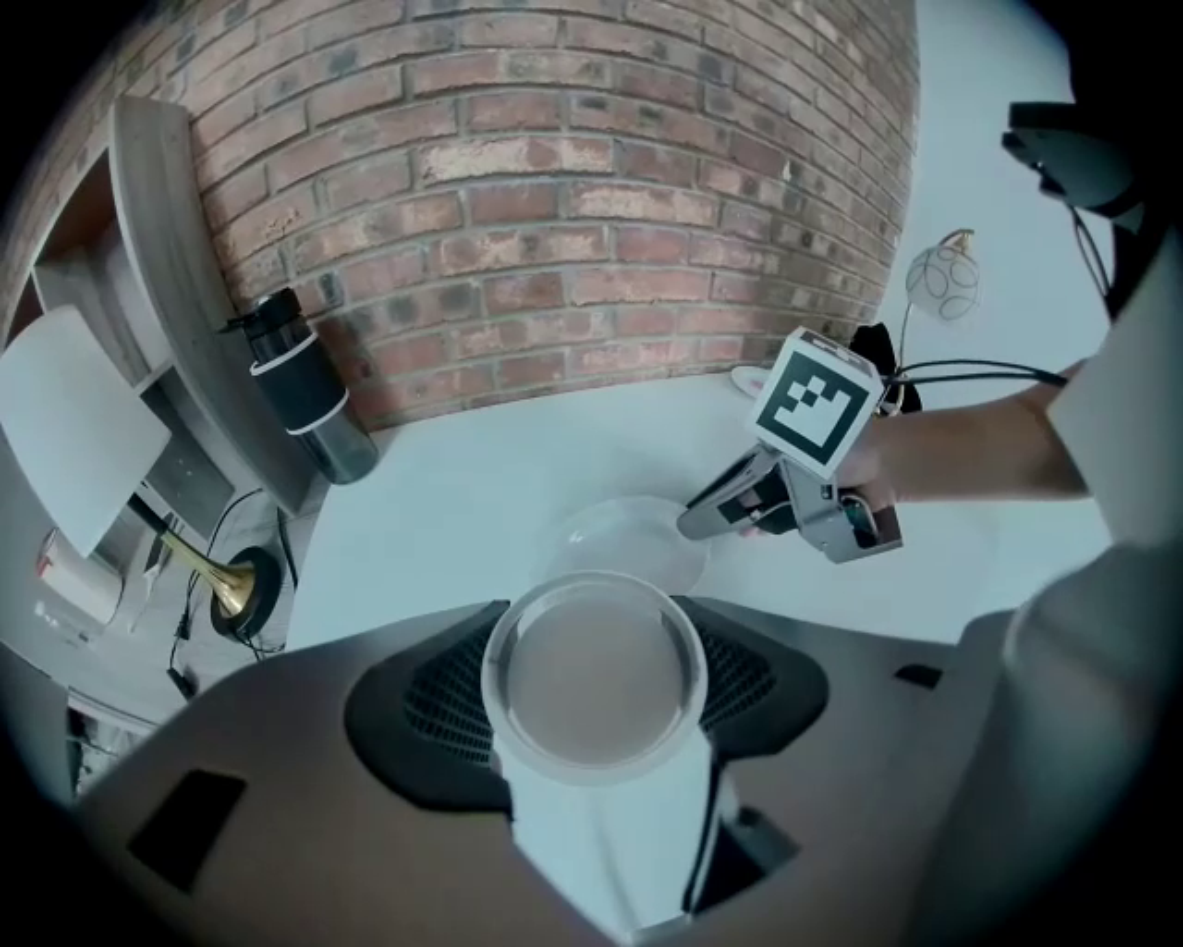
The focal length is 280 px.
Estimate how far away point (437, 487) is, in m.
0.320
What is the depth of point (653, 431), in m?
0.395
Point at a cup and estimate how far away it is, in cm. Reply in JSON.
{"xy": [592, 676], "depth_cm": 6.6}
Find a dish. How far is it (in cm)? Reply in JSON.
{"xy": [620, 542], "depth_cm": 27.0}
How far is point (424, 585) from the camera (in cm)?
23.4
